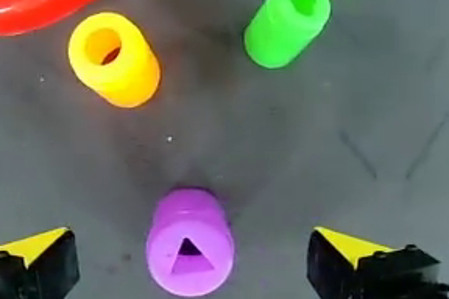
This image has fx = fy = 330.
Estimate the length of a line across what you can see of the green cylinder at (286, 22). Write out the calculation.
Real size: about 2.4 cm
Edges: (264, 2), (309, 43)
Size in pixels = sqrt((309 - 264)^2 + (43 - 2)^2) = 61 px
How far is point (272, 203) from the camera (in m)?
0.163
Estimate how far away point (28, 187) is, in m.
0.157
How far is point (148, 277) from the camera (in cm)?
15.7
